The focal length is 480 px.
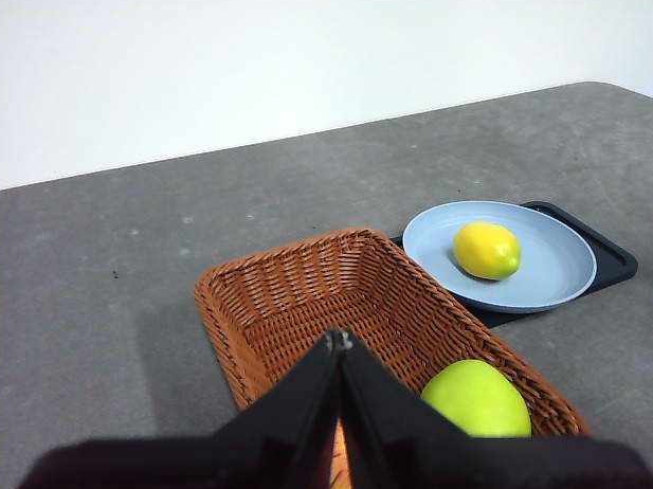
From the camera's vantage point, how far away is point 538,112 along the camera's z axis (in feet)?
2.969

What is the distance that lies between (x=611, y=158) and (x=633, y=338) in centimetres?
41.0

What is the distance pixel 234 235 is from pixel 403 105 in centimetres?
47.2

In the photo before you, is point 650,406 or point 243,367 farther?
point 650,406

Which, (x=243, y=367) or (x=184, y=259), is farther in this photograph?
(x=184, y=259)

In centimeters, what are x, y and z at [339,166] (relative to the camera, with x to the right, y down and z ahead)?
(2.0, -12.0, 74.1)

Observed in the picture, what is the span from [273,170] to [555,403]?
1.721 ft

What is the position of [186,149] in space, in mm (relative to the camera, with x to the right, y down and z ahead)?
(-222, -151, 773)

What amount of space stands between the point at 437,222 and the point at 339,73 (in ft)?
1.210

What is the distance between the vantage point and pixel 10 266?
549mm

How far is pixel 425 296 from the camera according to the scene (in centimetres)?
41.4

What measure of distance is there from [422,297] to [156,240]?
33.9cm

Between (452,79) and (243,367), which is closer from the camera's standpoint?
(243,367)

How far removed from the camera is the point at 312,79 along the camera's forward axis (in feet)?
2.623

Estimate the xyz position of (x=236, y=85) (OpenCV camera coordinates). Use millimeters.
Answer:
(-139, -247, 752)

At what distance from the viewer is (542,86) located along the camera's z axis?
3.336 ft

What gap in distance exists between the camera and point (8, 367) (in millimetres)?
429

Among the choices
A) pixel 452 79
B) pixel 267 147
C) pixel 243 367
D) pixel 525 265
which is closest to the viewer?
pixel 243 367

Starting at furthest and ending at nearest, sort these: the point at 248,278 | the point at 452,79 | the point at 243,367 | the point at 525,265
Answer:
1. the point at 452,79
2. the point at 525,265
3. the point at 248,278
4. the point at 243,367

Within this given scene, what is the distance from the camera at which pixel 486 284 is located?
0.500 m

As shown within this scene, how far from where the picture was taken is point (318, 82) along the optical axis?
0.804 metres

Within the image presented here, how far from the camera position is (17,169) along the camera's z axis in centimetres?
68.8

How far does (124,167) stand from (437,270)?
0.506 meters
